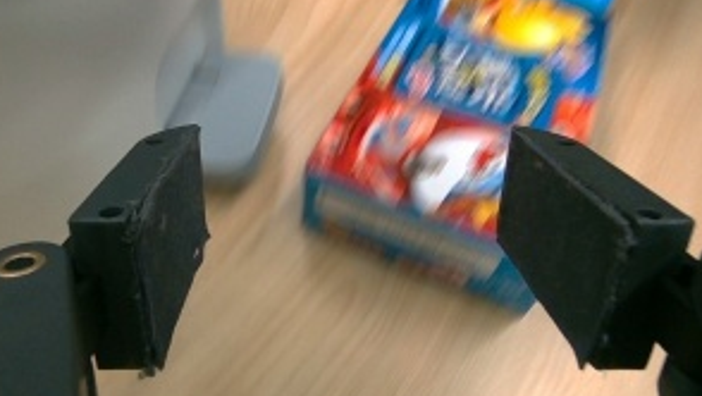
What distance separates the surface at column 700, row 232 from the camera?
It's about 23.0 cm away.
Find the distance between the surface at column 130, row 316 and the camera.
About 6.4 cm from the camera.
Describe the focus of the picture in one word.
Blurry
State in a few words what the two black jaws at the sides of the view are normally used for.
Gripping objects
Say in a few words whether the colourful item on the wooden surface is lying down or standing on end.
Lying down
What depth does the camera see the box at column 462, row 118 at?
About 20.2 cm from the camera.
